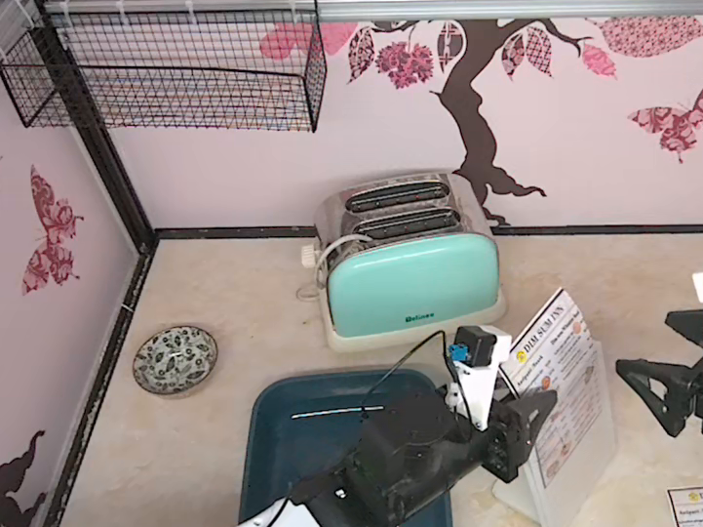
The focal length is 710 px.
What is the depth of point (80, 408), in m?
1.071
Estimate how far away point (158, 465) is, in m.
0.958
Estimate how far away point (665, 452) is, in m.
0.959
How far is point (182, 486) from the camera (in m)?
0.940
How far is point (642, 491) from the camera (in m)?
0.930
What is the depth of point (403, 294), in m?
0.989
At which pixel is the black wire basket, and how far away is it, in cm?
(145, 56), 97.1 cm
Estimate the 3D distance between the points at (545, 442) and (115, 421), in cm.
62.2
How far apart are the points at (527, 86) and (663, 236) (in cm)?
36.9
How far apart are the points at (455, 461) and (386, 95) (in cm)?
64.5
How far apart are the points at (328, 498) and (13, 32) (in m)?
0.707
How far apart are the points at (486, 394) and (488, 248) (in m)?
0.382
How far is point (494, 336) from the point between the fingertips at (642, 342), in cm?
14.0
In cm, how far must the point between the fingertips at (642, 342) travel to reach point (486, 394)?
15.4
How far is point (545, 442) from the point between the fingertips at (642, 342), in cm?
19.3
